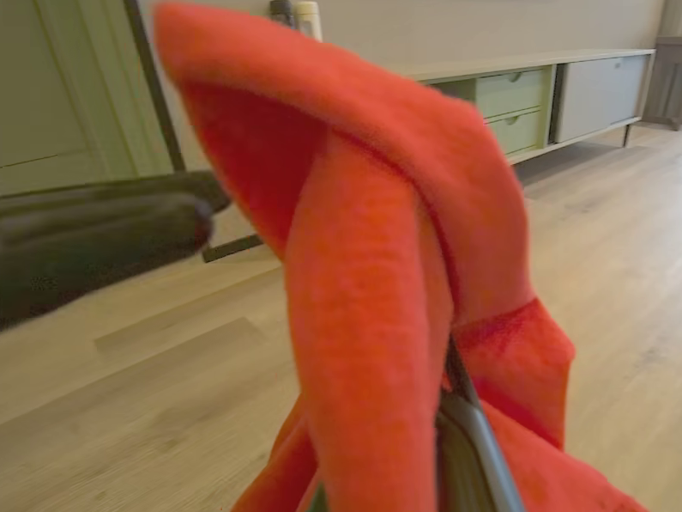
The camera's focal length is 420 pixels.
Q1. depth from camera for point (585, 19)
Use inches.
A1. 91.4 inches

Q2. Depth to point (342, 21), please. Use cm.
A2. 155.1 centimeters

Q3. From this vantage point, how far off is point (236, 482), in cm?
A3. 72.3 centimeters

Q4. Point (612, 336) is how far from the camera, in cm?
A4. 90.0 centimeters

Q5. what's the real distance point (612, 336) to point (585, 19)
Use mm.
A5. 2268 millimeters

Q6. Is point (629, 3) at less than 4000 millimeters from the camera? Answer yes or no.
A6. yes

